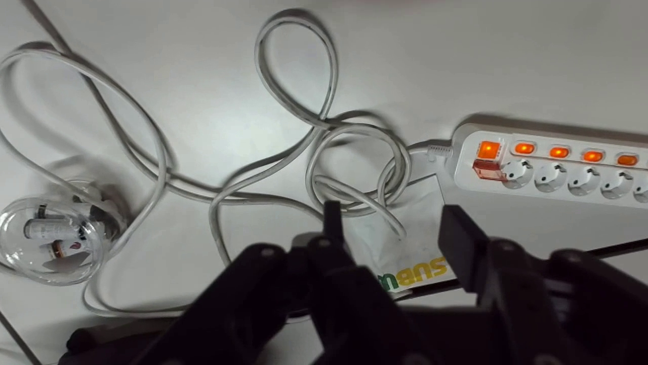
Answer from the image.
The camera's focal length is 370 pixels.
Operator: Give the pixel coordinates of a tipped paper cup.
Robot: I can't tell, because I don't see any tipped paper cup.
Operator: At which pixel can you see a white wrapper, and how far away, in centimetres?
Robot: 415,249, 51.7 cm
